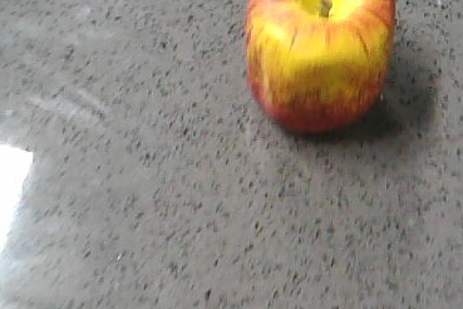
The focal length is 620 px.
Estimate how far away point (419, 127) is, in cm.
30.6
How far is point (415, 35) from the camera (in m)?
0.32
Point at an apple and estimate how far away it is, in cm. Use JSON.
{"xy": [320, 10], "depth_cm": 25.4}
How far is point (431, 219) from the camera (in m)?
0.29
